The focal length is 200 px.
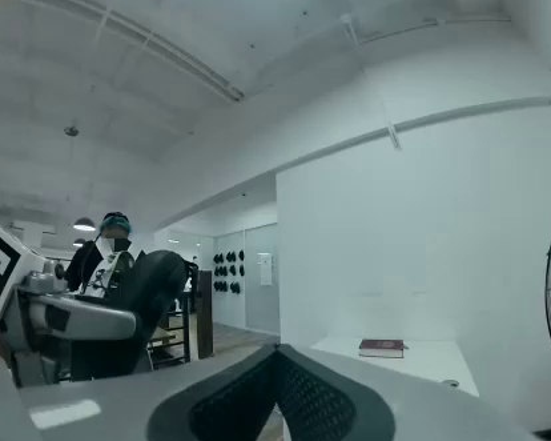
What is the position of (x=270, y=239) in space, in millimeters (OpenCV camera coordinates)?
(-91, 359, 3890)

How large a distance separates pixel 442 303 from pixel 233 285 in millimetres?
4084

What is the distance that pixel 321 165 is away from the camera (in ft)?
5.007

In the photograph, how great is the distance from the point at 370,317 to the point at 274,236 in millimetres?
2860

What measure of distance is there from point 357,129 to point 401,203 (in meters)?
0.610

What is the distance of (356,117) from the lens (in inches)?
54.10

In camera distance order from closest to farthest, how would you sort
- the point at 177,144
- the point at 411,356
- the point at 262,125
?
the point at 411,356, the point at 262,125, the point at 177,144

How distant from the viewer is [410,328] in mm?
912

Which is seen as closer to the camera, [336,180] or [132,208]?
[336,180]

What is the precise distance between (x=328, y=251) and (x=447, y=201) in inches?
31.83

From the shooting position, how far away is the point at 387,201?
3.847 feet

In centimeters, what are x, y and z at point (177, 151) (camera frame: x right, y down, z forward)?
(-167.3, -122.7, 326.9)

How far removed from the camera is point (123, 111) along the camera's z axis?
2415 mm

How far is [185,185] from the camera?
9.100ft

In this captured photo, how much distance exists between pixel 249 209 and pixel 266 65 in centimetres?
274.8

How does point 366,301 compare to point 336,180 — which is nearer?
point 366,301

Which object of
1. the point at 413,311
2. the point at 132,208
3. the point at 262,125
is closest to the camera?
the point at 413,311

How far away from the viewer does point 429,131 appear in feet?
3.555

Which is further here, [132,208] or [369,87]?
[132,208]

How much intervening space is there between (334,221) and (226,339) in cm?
328.3

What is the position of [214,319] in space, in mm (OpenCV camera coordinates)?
(-1554, 2461, 4585)

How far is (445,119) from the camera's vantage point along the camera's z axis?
1025mm

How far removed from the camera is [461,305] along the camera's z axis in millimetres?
781
